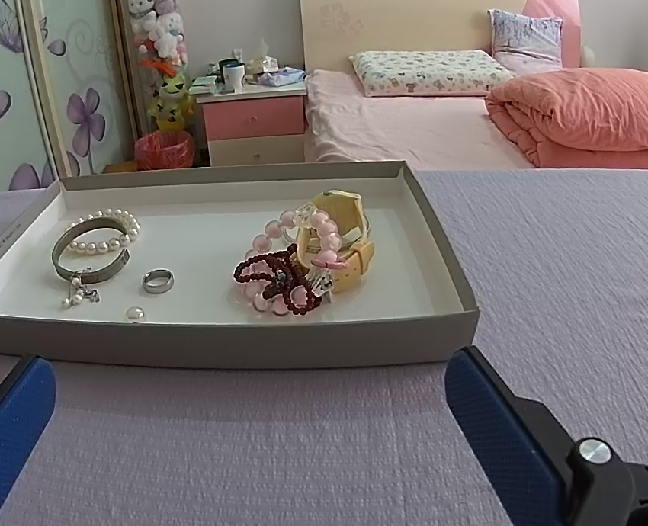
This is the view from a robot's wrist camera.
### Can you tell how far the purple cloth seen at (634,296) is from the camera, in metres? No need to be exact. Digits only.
0.29

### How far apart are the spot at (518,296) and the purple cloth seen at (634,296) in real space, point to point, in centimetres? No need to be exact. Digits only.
10

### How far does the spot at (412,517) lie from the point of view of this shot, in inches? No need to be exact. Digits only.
7

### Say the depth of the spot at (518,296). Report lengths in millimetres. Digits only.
300

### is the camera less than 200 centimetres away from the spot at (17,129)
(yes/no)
yes

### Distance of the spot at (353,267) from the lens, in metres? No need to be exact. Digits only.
0.30

